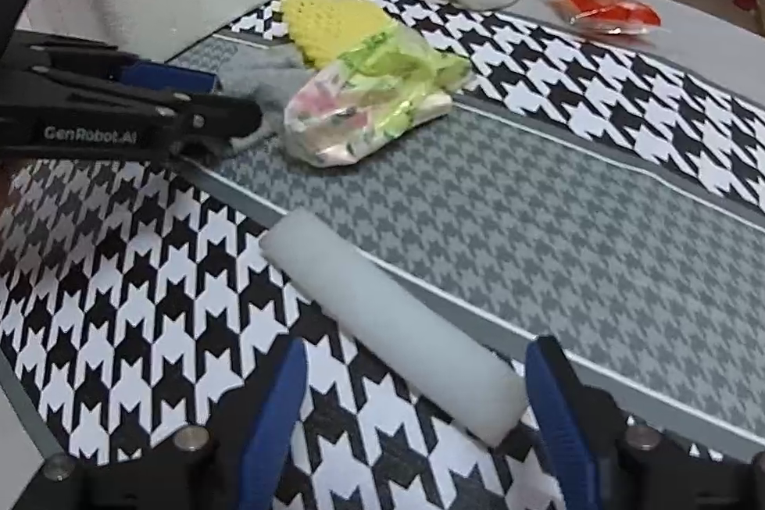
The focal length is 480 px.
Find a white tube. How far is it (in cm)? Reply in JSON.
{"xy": [420, 346], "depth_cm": 13.5}
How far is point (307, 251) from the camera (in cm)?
16.3
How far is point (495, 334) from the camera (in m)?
0.151
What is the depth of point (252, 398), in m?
0.085
